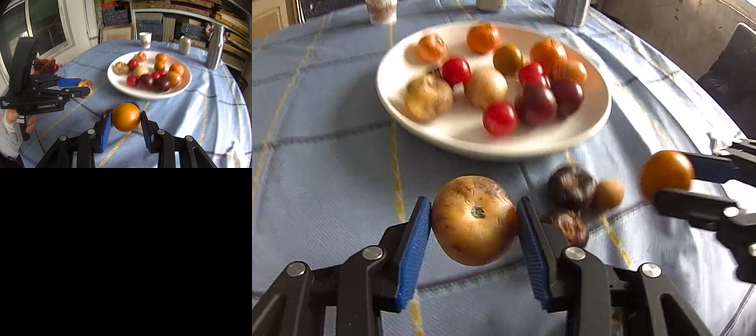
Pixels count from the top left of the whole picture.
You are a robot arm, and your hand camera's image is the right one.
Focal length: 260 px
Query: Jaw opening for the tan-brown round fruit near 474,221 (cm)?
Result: 4
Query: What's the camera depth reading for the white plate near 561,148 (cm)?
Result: 19
